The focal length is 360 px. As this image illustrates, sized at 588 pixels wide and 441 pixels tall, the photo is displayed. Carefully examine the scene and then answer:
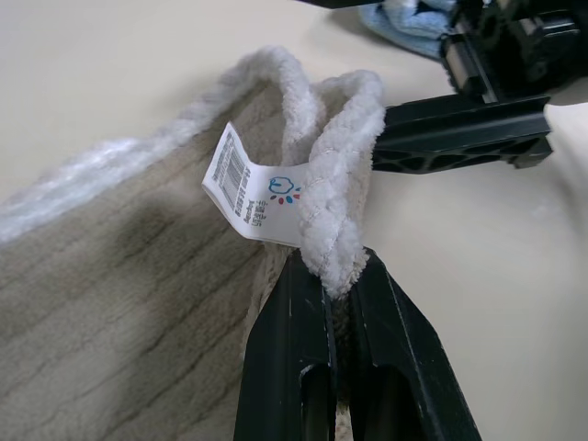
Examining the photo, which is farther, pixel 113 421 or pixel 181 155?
pixel 181 155

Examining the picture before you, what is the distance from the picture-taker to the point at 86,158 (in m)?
0.146

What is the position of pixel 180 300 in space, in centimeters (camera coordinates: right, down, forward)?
(-3.7, 2.6, 11.9)

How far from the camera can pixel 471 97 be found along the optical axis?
0.444 ft

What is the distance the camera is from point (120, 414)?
102mm

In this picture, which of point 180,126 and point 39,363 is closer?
point 39,363

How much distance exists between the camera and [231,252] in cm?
12.7

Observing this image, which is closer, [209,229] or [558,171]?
[209,229]

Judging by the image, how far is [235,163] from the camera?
107 millimetres

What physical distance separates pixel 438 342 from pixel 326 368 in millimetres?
21

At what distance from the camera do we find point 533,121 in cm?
13.6

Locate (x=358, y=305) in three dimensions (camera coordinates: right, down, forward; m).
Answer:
(0.012, 0.015, 0.065)

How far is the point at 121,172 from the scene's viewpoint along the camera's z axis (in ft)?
0.473

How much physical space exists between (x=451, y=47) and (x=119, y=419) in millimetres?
175

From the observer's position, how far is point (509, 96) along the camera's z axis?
5.15 inches

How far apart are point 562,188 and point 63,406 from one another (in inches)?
9.89

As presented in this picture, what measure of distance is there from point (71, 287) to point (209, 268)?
0.046 meters

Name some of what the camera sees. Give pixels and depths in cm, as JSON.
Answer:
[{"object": "sewn-in label", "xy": [253, 197], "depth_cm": 10.4}, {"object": "towel", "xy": [120, 304], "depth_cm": 12.0}]
